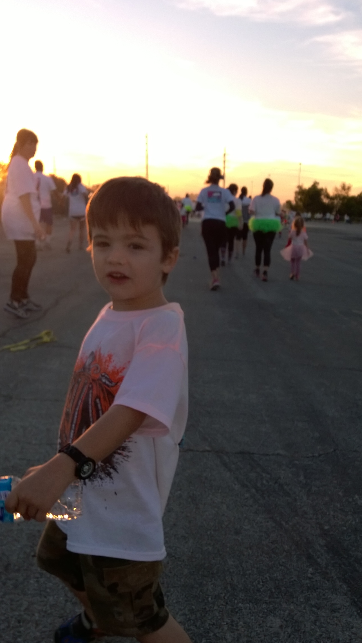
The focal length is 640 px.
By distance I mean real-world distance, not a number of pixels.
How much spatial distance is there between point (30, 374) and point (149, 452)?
386cm

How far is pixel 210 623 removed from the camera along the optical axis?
237cm

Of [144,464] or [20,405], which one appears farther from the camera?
[20,405]

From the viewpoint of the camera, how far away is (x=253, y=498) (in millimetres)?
3375

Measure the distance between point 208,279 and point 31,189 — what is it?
6.00 m

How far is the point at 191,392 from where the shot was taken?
520 cm

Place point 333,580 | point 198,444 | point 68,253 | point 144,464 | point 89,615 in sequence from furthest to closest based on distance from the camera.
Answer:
point 68,253
point 198,444
point 333,580
point 89,615
point 144,464

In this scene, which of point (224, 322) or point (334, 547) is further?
point (224, 322)

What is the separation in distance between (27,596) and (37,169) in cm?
1316

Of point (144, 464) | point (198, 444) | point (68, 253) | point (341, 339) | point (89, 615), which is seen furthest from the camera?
point (68, 253)

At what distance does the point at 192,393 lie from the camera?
516 centimetres

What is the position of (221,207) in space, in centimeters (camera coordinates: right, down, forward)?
(70, -196, 1118)

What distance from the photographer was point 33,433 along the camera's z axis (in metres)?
4.10

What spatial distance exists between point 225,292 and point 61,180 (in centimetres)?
3780

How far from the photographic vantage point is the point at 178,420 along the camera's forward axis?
1.82 meters

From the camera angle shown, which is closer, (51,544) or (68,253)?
(51,544)

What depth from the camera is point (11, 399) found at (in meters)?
4.78

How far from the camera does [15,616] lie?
2.36 metres

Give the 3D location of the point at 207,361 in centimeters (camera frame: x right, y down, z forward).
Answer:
(26, 39, 619)

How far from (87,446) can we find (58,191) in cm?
4008

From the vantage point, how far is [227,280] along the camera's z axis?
1275cm

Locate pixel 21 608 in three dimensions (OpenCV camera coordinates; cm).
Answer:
(-61, 110, 241)

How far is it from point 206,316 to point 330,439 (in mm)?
4340
